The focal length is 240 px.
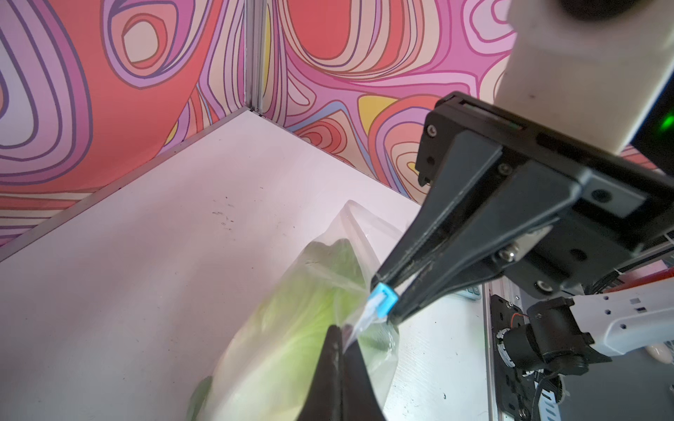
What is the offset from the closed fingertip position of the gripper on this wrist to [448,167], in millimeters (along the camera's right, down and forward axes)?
(49, -67, 10)

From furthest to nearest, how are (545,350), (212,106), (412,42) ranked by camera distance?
(212,106), (412,42), (545,350)

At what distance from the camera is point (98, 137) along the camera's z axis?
384 millimetres

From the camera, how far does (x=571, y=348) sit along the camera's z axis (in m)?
0.319

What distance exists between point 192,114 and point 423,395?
26.68 inches

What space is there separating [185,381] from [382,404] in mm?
252

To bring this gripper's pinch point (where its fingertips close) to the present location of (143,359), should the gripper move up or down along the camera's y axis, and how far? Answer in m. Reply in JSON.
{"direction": "down", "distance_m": 0.124}

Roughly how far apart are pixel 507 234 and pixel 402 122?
0.535 m

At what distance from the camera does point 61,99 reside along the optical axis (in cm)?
32.4

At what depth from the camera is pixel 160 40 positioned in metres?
0.407

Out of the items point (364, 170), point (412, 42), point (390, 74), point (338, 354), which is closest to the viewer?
point (338, 354)

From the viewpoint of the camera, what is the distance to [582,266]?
10.5 cm

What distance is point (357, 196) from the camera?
57.1 centimetres

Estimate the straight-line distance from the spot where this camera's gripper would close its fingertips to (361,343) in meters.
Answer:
0.028

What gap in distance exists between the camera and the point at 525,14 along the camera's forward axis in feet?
0.249

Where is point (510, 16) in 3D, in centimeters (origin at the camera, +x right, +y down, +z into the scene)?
(5.8, -6.0, 7.9)

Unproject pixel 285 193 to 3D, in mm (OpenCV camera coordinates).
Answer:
(-118, -27, 514)

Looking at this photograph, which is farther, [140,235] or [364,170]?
[364,170]

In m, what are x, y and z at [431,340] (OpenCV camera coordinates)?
(0.162, 0.220, 0.413)

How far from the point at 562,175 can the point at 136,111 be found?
1.890 ft

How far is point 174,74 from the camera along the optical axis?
17.85 inches

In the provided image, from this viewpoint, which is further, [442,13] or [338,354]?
[442,13]

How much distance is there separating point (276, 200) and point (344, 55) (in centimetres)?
34.6

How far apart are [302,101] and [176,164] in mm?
345

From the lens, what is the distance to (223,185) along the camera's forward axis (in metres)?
0.478

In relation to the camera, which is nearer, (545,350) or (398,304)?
(398,304)

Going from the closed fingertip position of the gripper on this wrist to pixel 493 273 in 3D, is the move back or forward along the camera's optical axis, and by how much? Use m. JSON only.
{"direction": "forward", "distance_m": 0.025}
